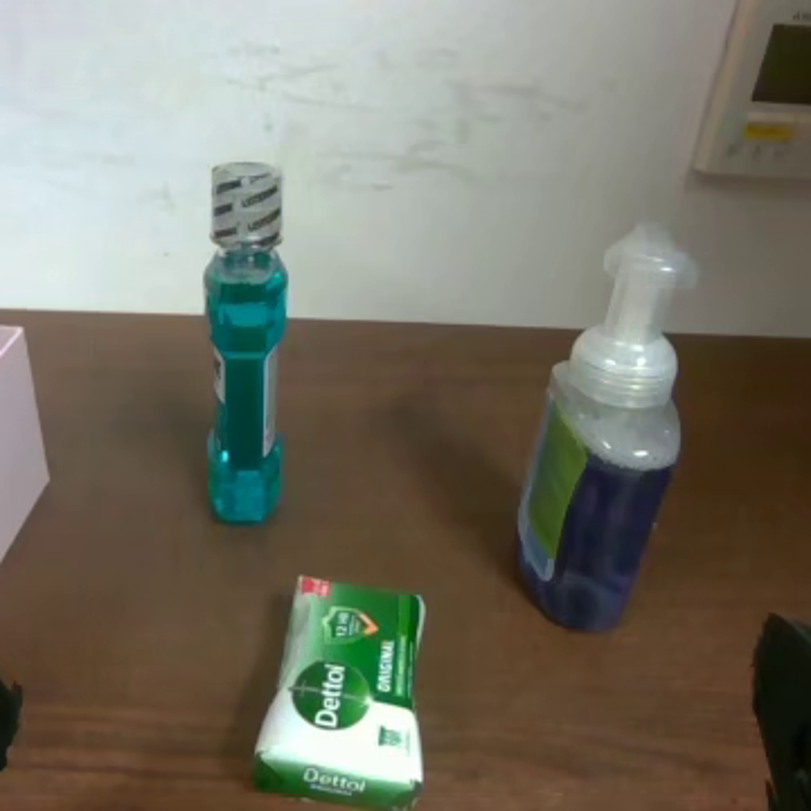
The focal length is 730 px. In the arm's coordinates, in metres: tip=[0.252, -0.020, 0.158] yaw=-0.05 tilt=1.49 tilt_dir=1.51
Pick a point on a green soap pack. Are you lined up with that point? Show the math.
Green soap pack: pixel (339, 744)
Spot straight below the gripper: below the image
Gap right in the image: about 0.006 m
Gap up in the image: about 0.090 m
Image right, in the arm's axes = (cos(yaw), sin(yaw)) = (cos(-0.05), sin(-0.05)) = (0.999, -0.050)
Image up, in the arm's axes = (-sin(yaw), cos(yaw)) = (0.050, 0.999)
Move = gap right * image right + gap up * image up = 0.006 * (0.999, -0.050) + 0.090 * (0.050, 0.999) = (0.010, 0.090) m
Target = tip + move = (0.252, -0.020) + (0.010, 0.090) = (0.262, 0.070) m
Length of the move = sqrt(0.010^2 + 0.090^2) = 0.091 m
Lined up (within 0.02 m)? 0.091 >= 0.02, so no
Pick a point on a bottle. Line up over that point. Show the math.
Bottle: pixel (609, 442)
Spot straight below the gripper: below the image
Gap right in the image: about 0.111 m
Gap up in the image: about 0.184 m
Image right, in the arm's axes = (cos(yaw), sin(yaw)) = (cos(-0.05), sin(-0.05)) = (0.999, -0.050)
Image up, in the arm's axes = (-sin(yaw), cos(yaw)) = (0.050, 0.999)
Move = gap right * image right + gap up * image up = 0.111 * (0.999, -0.050) + 0.184 * (0.050, 0.999) = (0.120, 0.178) m
Target = tip + move = (0.252, -0.020) + (0.120, 0.178) = (0.372, 0.158) m
Length of the move = sqrt(0.120^2 + 0.178^2) = 0.215 m
Lined up before the move (within 0.02 m)? 0.215 >= 0.02, so no
